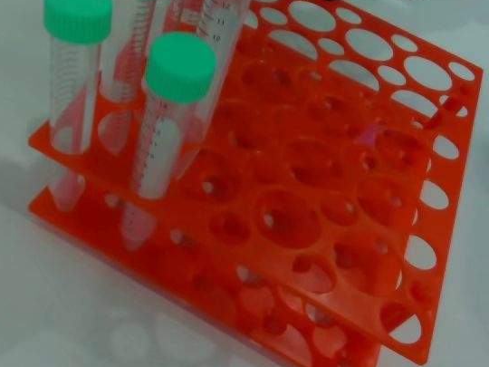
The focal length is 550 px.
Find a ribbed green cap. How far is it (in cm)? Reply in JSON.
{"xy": [77, 3], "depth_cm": 15.7}
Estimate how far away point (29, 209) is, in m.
0.230
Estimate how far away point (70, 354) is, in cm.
20.9
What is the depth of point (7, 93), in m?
0.280
